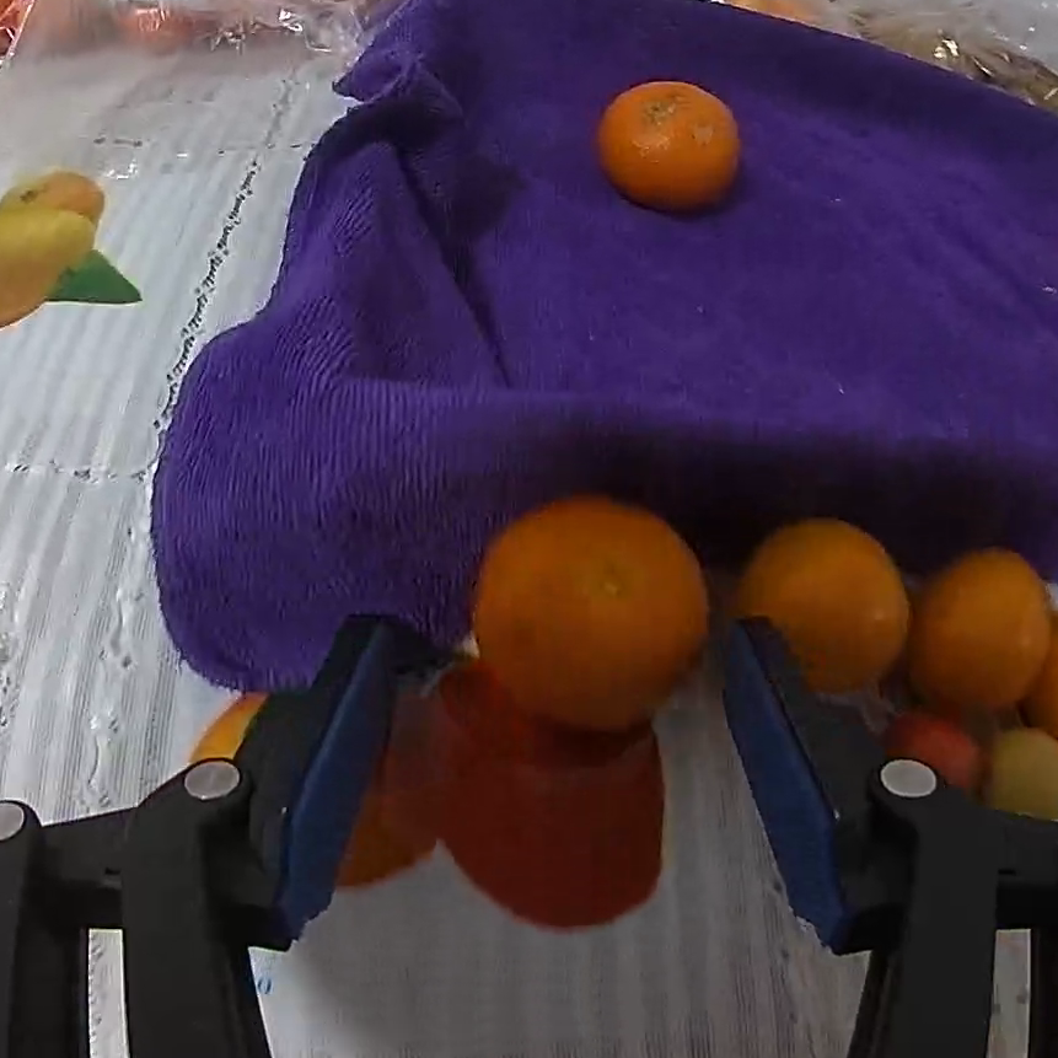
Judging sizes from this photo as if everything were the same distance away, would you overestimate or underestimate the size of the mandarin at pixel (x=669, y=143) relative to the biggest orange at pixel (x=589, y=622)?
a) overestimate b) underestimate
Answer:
b)
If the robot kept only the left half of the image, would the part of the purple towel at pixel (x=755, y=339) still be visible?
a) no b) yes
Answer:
a)
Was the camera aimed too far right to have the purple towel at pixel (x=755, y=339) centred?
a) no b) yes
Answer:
a)
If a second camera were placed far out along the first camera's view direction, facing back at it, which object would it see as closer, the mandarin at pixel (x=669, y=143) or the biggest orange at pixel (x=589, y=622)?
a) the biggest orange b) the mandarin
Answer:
b)
